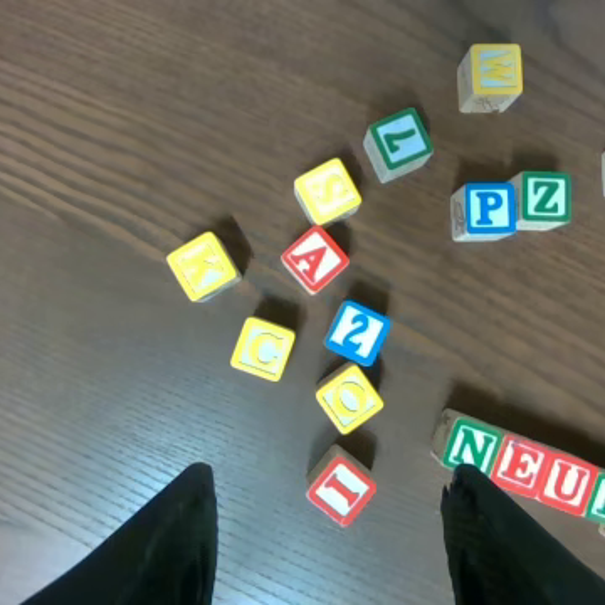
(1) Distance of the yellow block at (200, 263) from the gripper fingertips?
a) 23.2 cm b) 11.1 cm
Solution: a)
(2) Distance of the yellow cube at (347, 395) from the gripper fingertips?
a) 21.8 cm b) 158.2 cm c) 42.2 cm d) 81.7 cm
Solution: a)
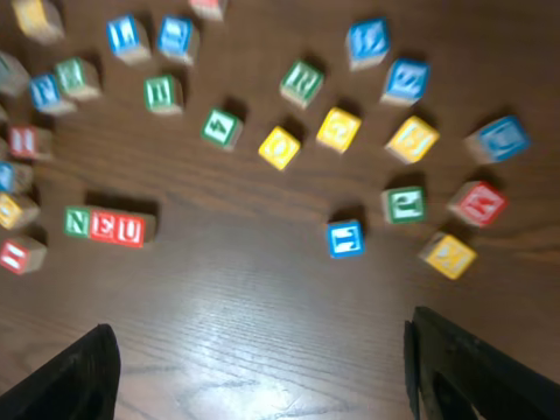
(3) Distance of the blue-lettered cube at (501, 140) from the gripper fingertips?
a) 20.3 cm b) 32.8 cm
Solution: b)
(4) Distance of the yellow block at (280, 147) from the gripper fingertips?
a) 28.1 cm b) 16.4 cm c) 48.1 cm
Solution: a)
